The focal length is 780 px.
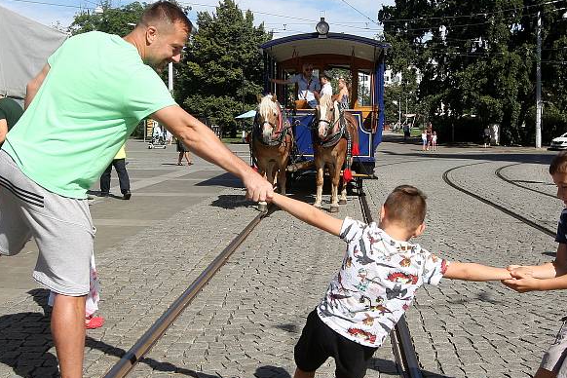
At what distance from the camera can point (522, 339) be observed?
17.7 feet

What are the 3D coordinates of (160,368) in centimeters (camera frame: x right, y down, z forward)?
(-75, 109, 470)

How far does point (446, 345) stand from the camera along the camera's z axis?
17.2ft

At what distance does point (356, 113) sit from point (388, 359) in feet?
37.1

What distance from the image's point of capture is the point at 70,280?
3.61 m

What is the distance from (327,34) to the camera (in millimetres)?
15866

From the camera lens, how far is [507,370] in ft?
15.4

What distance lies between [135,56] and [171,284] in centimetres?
389

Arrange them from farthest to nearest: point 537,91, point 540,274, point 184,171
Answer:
point 537,91 → point 184,171 → point 540,274

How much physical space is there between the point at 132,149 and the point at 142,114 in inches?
1691

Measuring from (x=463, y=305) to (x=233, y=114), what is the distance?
6317 centimetres

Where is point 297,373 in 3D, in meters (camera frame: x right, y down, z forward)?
(0.07, 0.86, 3.62)

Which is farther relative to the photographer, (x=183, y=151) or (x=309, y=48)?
(x=183, y=151)

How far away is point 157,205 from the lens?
1442 cm

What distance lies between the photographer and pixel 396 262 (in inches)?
130

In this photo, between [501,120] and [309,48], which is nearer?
[309,48]

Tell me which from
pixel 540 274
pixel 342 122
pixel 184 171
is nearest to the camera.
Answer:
pixel 540 274

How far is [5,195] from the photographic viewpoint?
377 centimetres

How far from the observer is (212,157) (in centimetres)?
350

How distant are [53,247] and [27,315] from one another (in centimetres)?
270

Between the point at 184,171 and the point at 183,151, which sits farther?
the point at 183,151

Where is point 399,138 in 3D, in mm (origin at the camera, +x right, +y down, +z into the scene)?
(11478, -4939, 77238)

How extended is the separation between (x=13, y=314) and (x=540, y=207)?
10.00 m
